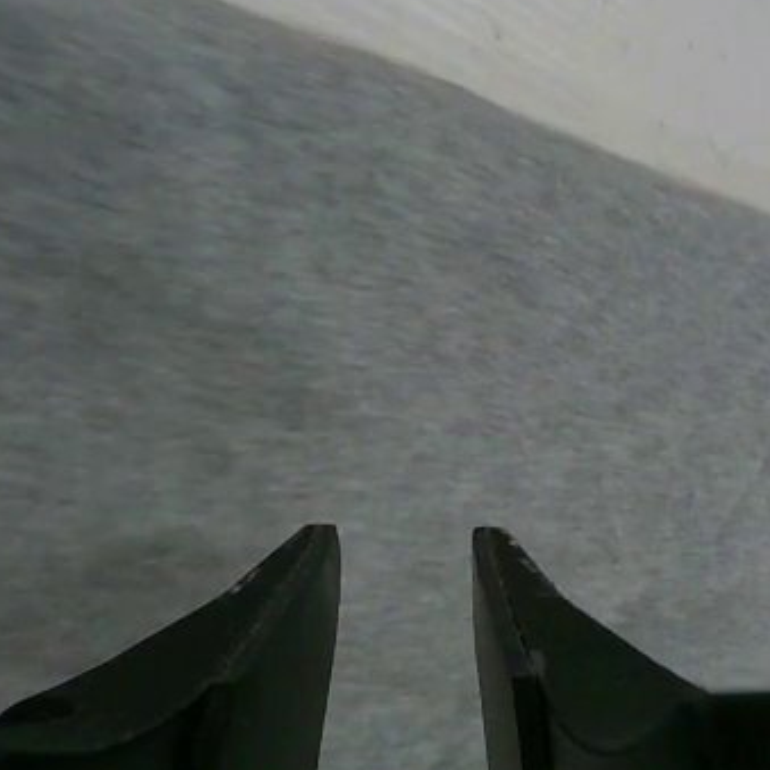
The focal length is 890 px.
How far the fingers are from the grey fabric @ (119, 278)? Give it in centimetres. No need to be exact. Say it as you would aloud. Eight centimetres.
